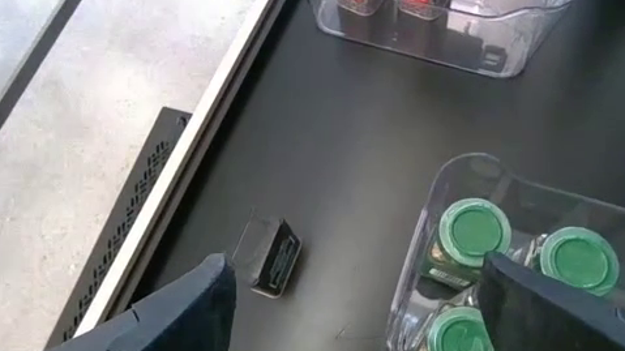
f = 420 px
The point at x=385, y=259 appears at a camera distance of 0.38 meters.
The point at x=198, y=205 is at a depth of 0.42 meters.
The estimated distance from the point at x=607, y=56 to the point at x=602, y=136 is 0.09 meters.
